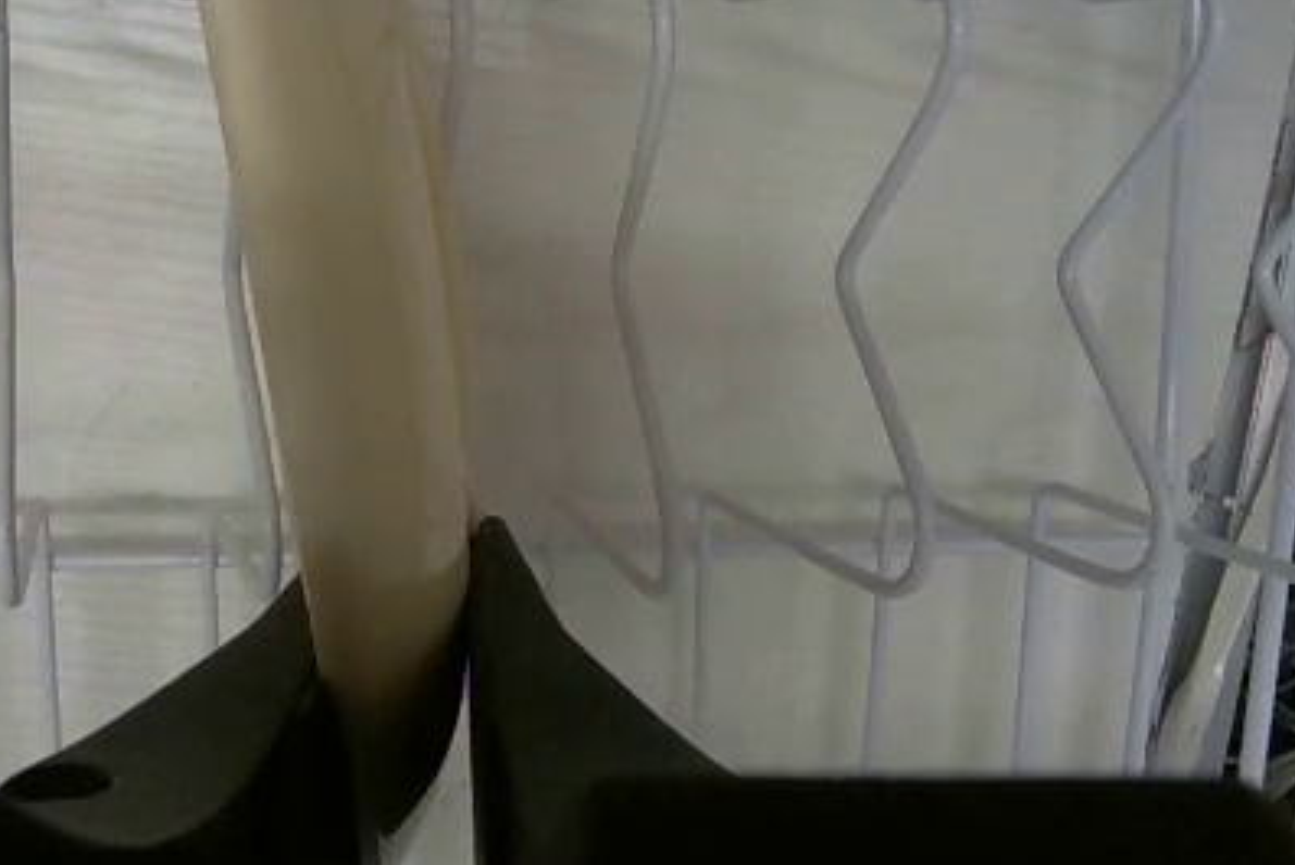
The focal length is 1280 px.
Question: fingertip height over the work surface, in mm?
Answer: 102 mm

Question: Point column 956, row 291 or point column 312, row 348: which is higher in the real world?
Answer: point column 312, row 348

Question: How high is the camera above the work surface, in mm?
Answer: 245 mm

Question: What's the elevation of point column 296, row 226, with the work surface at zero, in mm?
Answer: 146 mm

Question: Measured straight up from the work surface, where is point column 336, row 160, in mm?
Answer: 144 mm

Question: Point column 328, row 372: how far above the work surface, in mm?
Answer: 144 mm

